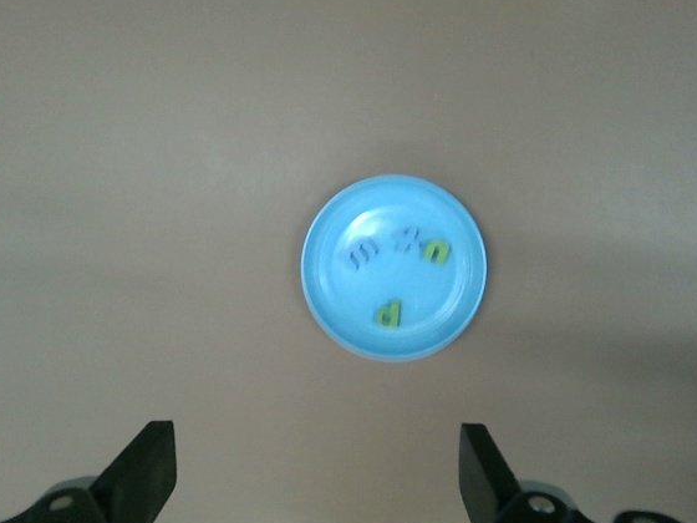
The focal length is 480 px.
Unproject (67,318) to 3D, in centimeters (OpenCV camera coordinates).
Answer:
(-35.1, 7.1, 59.7)

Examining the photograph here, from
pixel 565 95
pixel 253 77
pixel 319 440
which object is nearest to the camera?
pixel 565 95

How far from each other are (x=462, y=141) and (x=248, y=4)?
0.279 metres

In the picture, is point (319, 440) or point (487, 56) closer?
point (487, 56)

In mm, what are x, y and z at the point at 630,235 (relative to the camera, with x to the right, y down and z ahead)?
(300, -27, 511)

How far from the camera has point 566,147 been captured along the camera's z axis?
0.508 metres

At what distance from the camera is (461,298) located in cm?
52.6

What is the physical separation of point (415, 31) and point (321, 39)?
0.101 meters

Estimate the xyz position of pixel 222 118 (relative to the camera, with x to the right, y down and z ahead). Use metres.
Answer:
(-0.143, -0.161, 0.547)

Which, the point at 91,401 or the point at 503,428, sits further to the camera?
the point at 91,401

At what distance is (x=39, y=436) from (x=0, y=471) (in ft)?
0.261

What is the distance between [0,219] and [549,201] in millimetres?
651

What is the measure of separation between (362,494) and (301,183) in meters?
0.377

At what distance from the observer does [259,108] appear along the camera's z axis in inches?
21.31

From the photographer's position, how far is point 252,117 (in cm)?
54.3

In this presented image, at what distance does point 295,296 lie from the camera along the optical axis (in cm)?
56.0

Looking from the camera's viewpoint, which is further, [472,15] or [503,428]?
[503,428]

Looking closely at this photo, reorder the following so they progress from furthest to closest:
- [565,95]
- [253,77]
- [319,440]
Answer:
[319,440] → [253,77] → [565,95]

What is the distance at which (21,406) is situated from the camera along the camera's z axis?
2.028ft

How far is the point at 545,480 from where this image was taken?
1.802ft

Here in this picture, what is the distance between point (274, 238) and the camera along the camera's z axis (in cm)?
55.6

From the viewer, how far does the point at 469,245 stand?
51.7 centimetres

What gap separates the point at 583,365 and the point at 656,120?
0.269 m
